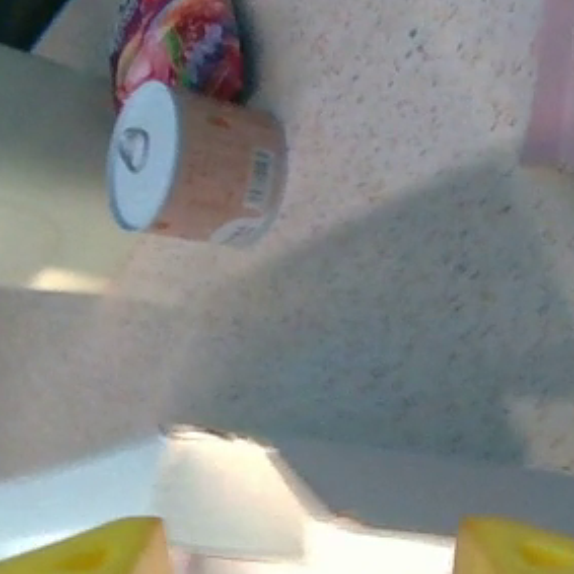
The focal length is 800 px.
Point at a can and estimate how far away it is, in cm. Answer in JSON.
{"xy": [195, 163], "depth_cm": 36.4}
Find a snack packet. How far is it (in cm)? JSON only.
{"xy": [177, 29], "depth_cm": 43.8}
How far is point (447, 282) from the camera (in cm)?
29.9
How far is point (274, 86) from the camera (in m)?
0.41
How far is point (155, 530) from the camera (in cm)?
8.7
